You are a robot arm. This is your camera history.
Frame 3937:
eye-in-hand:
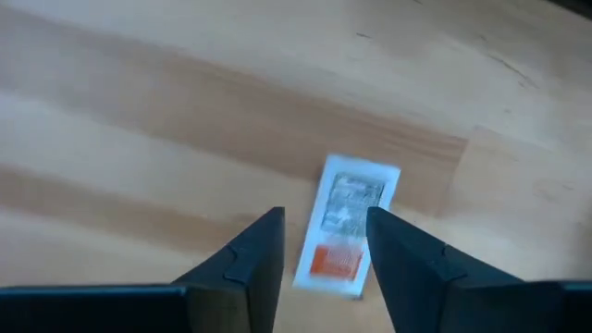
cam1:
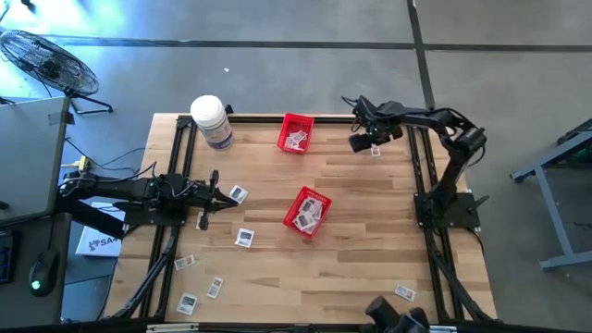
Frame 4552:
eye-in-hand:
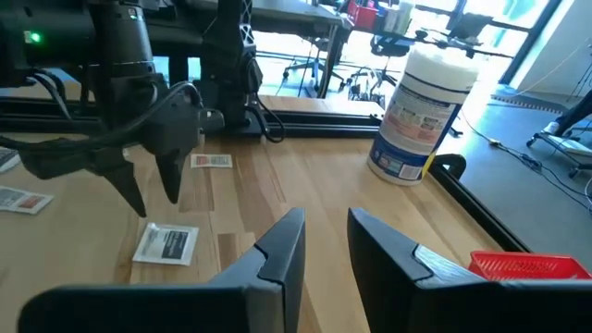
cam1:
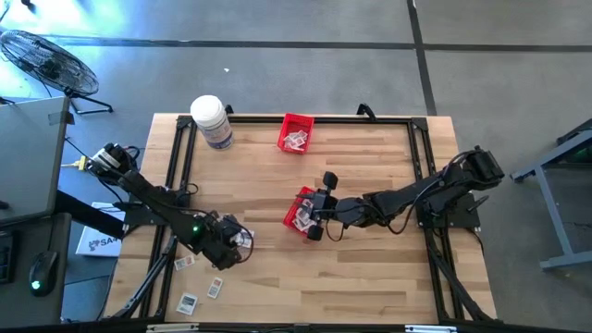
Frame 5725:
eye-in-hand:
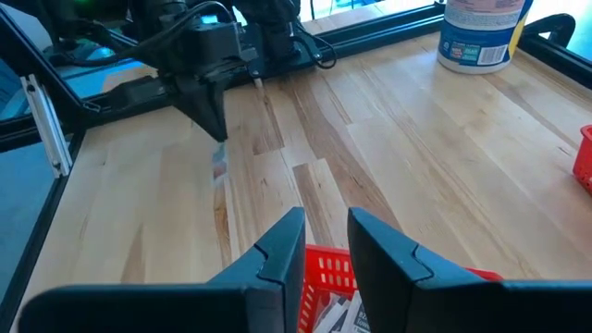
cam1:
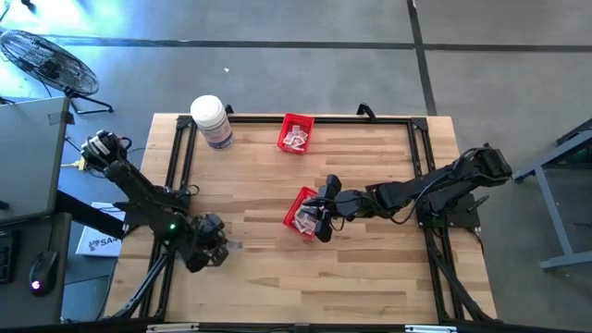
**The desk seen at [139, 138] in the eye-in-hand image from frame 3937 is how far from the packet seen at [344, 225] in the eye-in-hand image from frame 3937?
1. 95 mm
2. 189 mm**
1

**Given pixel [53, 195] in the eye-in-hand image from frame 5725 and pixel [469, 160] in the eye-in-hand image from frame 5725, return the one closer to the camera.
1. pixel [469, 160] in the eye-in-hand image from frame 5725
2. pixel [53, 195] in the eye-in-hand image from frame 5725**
1

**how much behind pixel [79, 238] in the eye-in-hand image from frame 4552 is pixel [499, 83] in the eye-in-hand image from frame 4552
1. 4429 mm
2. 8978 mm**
1

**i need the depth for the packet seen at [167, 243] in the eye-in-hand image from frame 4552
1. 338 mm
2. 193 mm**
1

